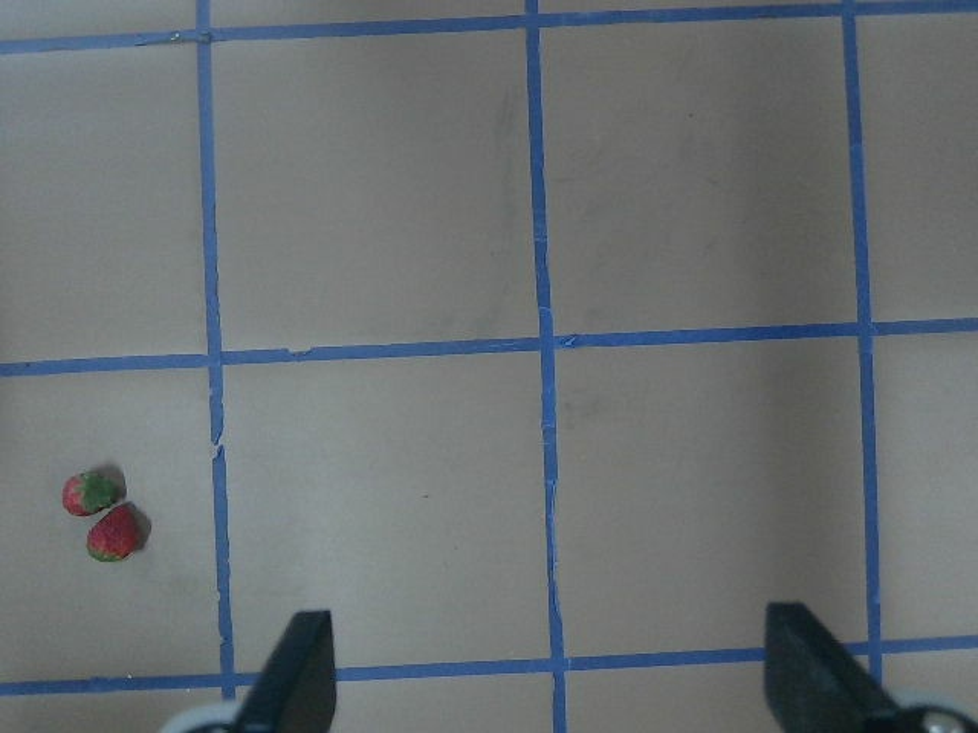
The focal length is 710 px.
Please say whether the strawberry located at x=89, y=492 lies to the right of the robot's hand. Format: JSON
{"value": false}

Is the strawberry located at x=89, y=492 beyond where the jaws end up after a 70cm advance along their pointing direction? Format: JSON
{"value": false}

